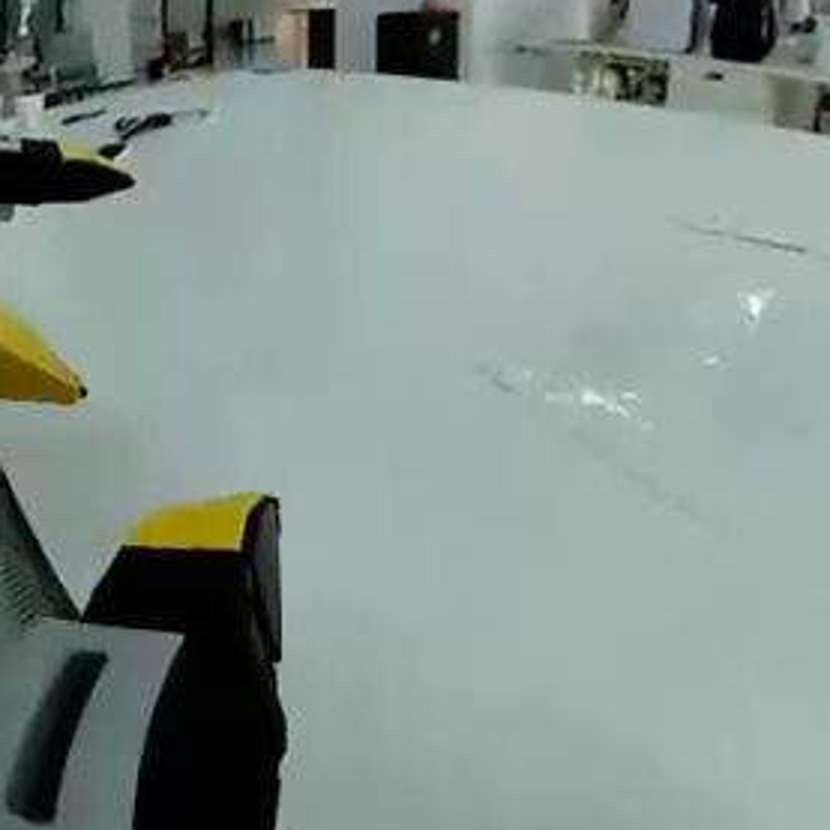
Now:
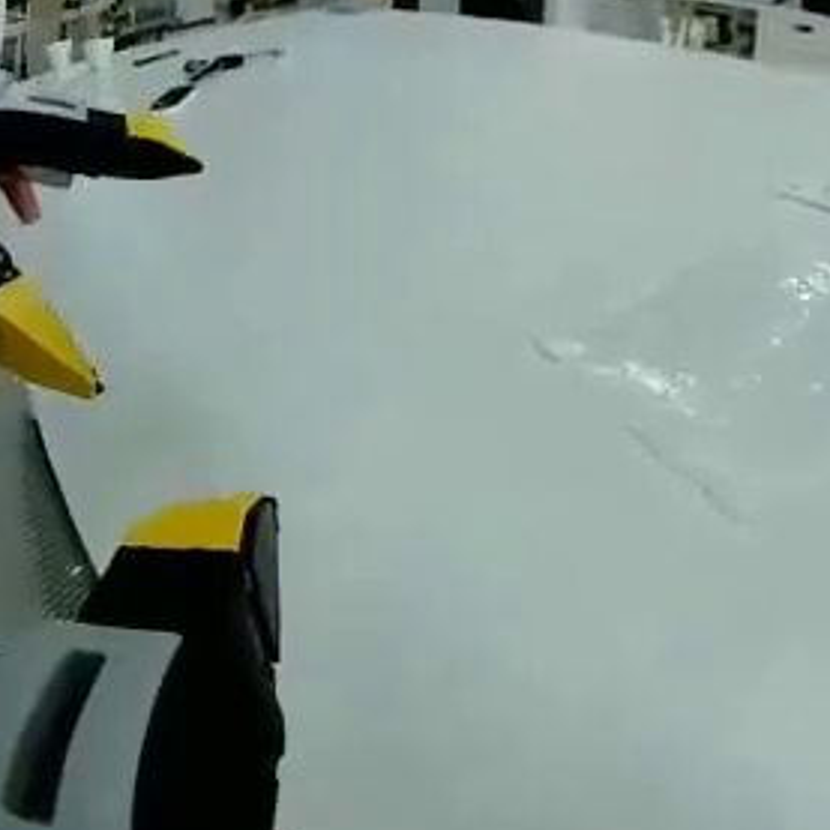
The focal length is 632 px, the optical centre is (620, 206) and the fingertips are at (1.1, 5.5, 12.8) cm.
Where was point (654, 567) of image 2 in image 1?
[629, 573]
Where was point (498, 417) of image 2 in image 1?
[459, 443]
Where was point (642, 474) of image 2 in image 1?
[606, 489]
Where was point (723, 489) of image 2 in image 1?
[684, 504]
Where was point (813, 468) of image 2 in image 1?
[771, 474]
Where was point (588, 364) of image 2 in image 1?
[539, 391]
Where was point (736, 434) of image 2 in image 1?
[691, 450]
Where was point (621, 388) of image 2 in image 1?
[576, 412]
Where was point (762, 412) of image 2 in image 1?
[714, 428]
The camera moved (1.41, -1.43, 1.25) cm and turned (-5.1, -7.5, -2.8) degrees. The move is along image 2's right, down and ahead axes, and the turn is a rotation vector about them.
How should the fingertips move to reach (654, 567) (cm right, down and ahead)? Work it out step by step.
In image 1: (629, 573)
Lens distortion: significant, but it mostly cancels in the depth
With the camera's turn undone = (629, 573) rotated by (5.1, 7.5, 2.8) degrees = (694, 506)
Parallax in y = 506 - 567 = -61 px
Pixels from centre = 506 - 206 = 300 px
Depth = (focal length · move down - pixels from centre · move ahead) / parallax = (632 · (-1.43) - 300 · 1.25) / (-61) = (-903.76 - 375) / (-61) = -1278.76 / (-61) = 21.0 cm
Right of the camera ≈ 1.3 cm
Down from the camera ≈ 13.6 cm
From the fingertips = (right, down, depth) - fingertips = (1.3, 13.6, 21.0) - (1.1, 5.5, 12.8) = (0.2, 8.1, 8.2) cm
Between the fingers? no
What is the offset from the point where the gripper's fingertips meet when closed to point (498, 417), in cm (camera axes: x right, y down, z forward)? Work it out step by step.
In image 1: (459, 443)
Lens distortion: too large to triangulate
Estimated depth ≈ 29.3 cm
Right of the camera ≈ -5.9 cm
Down from the camera ≈ 10.4 cm
From the fingertips = (right, down, depth) - fingertips = (-5.9, 10.4, 29.3) - (1.1, 5.5, 12.8) = (-7.0, 4.9, 16.5) cm
Between the fingers? no
